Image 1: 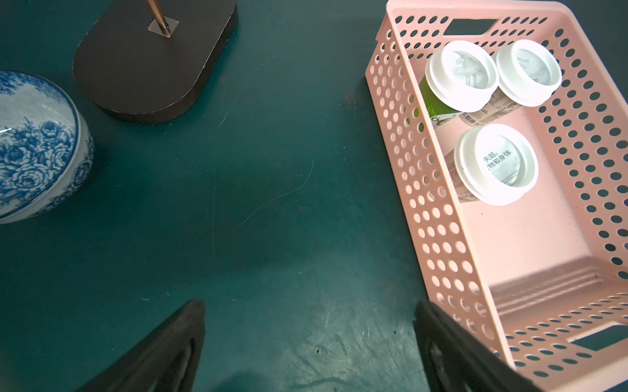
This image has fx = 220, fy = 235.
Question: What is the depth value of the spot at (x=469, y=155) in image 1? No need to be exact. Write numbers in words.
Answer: nineteen centimetres

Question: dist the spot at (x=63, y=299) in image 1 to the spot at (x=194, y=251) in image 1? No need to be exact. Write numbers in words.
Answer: ten centimetres

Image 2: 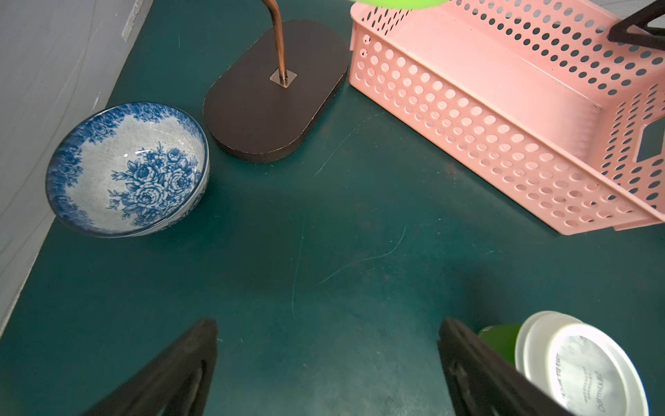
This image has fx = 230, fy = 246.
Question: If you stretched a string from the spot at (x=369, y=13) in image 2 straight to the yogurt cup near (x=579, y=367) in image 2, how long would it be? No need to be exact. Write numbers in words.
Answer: thirty-three centimetres

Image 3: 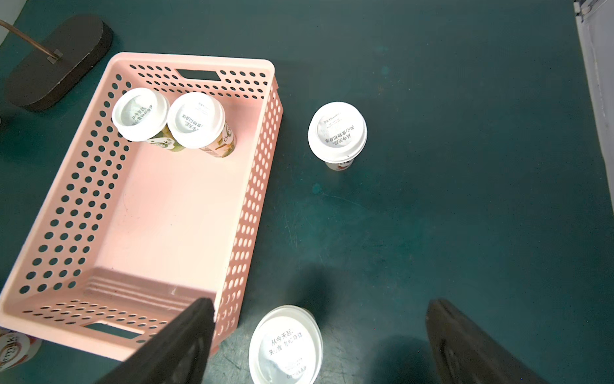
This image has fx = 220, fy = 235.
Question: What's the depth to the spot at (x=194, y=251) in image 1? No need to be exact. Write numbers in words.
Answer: twenty-one centimetres

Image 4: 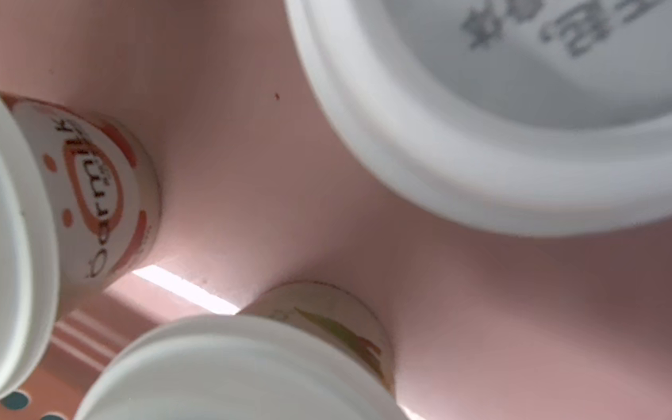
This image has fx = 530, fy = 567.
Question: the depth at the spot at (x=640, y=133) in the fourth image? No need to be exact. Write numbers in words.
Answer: seven centimetres

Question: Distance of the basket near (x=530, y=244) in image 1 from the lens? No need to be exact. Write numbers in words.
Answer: twenty-six centimetres

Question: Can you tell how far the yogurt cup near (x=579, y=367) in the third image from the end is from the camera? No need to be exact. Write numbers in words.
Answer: fifteen centimetres

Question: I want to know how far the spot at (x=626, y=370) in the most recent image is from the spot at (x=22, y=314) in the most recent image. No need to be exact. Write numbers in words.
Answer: fourteen centimetres

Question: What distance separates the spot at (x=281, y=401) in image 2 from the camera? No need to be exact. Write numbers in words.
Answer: eighteen centimetres

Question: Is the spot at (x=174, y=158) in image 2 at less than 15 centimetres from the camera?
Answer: no

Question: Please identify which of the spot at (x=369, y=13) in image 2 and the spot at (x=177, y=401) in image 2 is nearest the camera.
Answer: the spot at (x=177, y=401) in image 2

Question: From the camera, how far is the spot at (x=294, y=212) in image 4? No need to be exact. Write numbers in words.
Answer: fifteen centimetres

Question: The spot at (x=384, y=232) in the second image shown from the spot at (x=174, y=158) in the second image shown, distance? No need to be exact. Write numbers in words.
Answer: twenty-three centimetres

